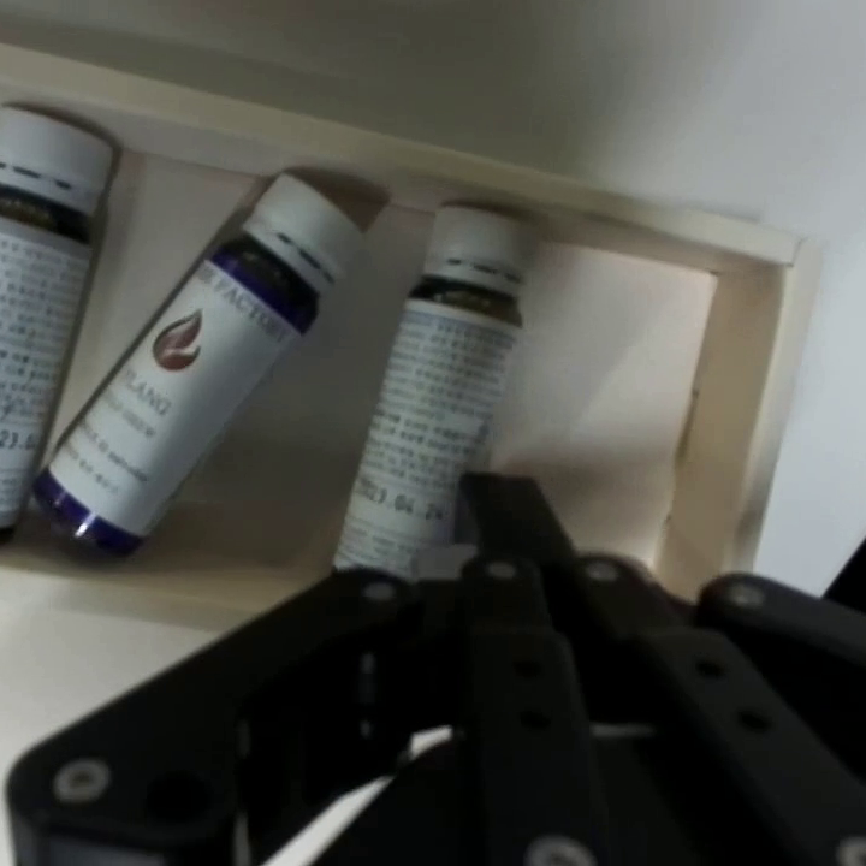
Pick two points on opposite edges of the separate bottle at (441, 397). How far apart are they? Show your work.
Physical size ~ 2.1 cm
Opposite edges: (384, 382), (492, 412)
Apparent size = sqrt((492 - 384)**2 + (412 - 382)**2) = 112 px
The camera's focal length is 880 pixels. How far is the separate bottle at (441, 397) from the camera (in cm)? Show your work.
Depth = focal length * physical size / apparent size = 880 * 2.1 / 112 = 16.5 cm
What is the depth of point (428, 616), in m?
0.125
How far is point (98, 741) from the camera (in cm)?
9.1
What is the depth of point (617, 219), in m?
0.158
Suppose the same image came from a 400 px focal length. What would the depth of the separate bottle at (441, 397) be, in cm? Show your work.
Depth = focal length * physical size / apparent size = 400 * 2.1 / 112 = 7.5 cm
